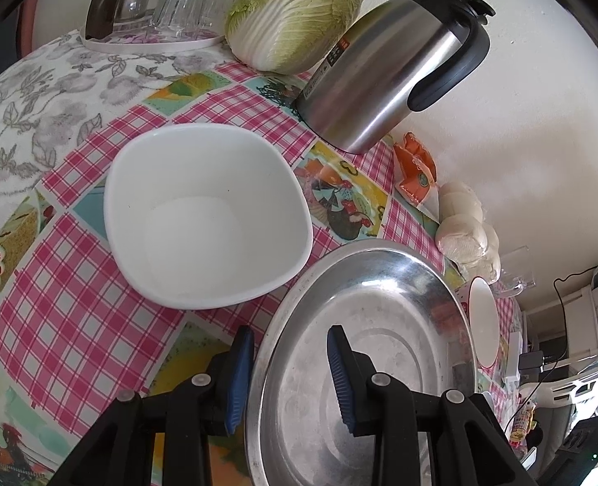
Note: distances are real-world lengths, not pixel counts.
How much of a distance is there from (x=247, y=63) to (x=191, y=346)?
0.352 metres

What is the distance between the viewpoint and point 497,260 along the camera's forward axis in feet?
1.001

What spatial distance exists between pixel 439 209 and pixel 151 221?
1.259ft

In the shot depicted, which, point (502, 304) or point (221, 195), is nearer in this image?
point (221, 195)

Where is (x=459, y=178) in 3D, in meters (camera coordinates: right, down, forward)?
(0.346, -0.146, 0.458)

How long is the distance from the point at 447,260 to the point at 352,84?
0.278 metres

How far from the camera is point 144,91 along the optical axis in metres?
0.200

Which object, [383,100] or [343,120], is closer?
[383,100]

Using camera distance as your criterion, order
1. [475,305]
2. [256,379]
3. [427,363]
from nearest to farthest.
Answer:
1. [256,379]
2. [427,363]
3. [475,305]

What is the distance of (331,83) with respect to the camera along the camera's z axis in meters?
0.254

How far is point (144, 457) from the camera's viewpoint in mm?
41

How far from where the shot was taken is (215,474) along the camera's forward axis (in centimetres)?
10.8

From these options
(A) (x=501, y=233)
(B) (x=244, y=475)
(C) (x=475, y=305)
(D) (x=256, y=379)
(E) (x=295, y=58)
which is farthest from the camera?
(A) (x=501, y=233)

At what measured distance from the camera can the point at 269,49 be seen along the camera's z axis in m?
0.251

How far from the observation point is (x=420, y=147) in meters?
0.353

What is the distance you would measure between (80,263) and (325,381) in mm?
183

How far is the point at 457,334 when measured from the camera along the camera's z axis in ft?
0.610

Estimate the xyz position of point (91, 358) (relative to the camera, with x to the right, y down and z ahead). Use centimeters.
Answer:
(-12.8, 6.8, 10.4)

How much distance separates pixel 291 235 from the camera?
148mm

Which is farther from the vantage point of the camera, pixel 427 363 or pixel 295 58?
pixel 295 58

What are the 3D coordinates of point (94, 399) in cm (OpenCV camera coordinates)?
(-12.5, 9.2, 9.4)

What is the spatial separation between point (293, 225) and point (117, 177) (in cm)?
10.2

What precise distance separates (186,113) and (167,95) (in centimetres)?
3.9
